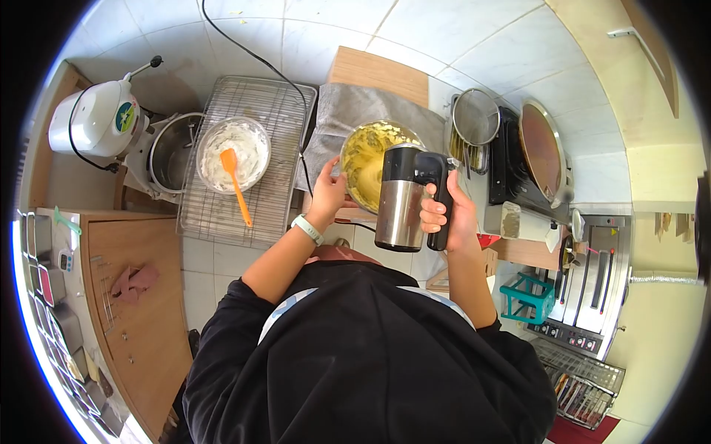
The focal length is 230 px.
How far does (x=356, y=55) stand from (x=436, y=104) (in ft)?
0.970

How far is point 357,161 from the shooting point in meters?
0.529

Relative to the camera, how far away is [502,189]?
0.623 m

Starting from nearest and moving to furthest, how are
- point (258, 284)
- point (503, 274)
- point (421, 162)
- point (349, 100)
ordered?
point (258, 284) → point (421, 162) → point (349, 100) → point (503, 274)

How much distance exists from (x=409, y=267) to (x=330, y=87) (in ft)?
3.915

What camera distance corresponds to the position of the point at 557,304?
153.0cm

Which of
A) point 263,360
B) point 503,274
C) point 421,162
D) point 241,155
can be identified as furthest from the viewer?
point 503,274

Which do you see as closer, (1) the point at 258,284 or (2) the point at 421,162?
(1) the point at 258,284

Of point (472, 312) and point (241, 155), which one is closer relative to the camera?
point (472, 312)

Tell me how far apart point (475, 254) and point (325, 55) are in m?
0.694

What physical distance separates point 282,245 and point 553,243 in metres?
1.309

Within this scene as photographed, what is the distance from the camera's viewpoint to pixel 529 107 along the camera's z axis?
1.822 feet

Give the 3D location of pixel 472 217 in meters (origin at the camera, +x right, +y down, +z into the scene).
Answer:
(0.163, -0.017, 0.315)

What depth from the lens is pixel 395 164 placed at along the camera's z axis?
382 millimetres

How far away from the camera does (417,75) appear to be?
59.3 cm

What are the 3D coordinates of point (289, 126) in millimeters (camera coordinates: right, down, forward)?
(-268, -369, 734)

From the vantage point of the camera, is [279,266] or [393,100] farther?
[393,100]

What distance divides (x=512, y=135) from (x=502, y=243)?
93.9 cm

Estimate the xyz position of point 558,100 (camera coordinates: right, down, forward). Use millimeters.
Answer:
(780, -514, 551)

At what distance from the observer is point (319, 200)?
392 millimetres

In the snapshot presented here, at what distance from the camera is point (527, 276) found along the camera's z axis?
182.6 centimetres

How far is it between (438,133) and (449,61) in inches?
9.43

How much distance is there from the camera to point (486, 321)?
328 mm
